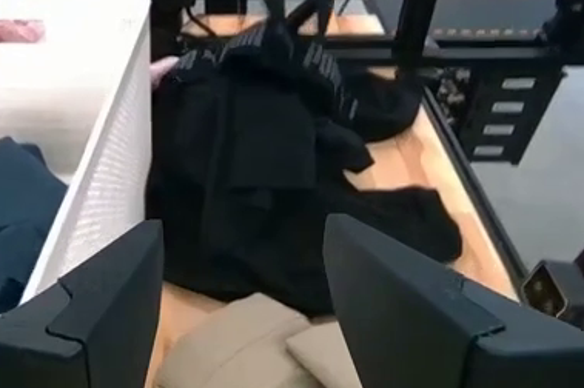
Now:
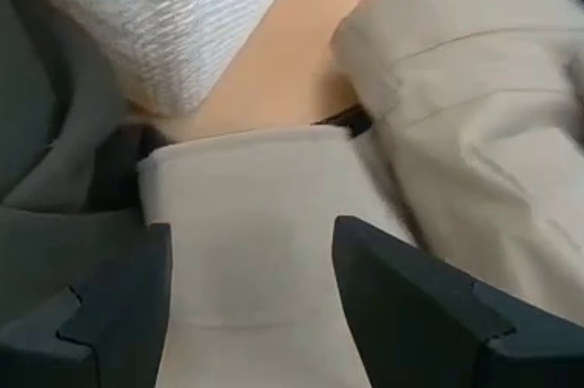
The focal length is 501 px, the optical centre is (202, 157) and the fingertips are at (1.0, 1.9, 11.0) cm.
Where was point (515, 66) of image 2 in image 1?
[258, 367]
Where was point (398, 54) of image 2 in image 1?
out of view
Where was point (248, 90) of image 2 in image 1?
out of view
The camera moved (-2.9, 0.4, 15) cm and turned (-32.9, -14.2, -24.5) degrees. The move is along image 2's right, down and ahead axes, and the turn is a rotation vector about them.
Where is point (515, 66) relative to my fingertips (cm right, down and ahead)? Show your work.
Same point in image 1: (258, 367)
Lens distortion: small
Corrected for the turn = (258, 367) rotated by (32.9, 14.2, 24.5) degrees = (349, 108)
Shift in x = 349 − 515 = -166 px
Pixels from centre = 349 − 202 = 147 px
Depth = (focal length × move right − pixels from centre × move ahead) ÷ shift = (501 × (-2.9) − 147 × 15) ÷ (-166) = (-1452.9 − 2205) ÷ (-166) = -3657.9 ÷ (-166) = 22.0 cm
Right of the camera ≈ 13.9 cm
Down from the camera ≈ -4.0 cm
Offset = (right, down, depth) − fingertips = (13.9, -4.0, 22.0) − (1.0, 1.9, 11.0) = (12.9, -5.9, 11.0) cm
Is that point where the fingertips would close? no
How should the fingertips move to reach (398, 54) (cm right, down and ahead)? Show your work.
Same point in image 1: out of view, so can't triangulate
Depth by eye ≈ 22.0 cm
Right of the camera = (x − centre x) × depth ÷ focal length = (398 − 202) × 22.0 ÷ 501 = 8.6 cm
Down from the camera = (y − centre y) × depth ÷ focal length = (54 − 157) × 22.0 ÷ 501 = -4.5 cm
Offset = (right, down, depth) − fingertips = (8.6, -4.5, 22.0) − (1.0, 1.9, 11.0) = (7.6, -6.4, 11.0) cm
Is that point where the fingertips would close? no
